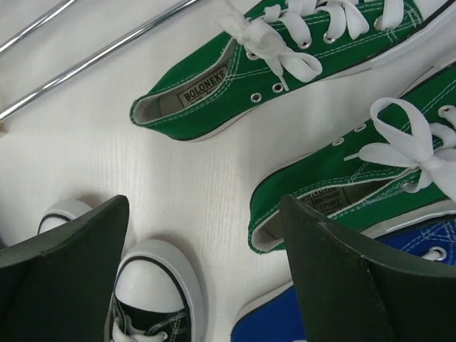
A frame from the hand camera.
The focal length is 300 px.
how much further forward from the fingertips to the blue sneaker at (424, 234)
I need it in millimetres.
14 mm

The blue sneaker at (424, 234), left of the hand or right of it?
right

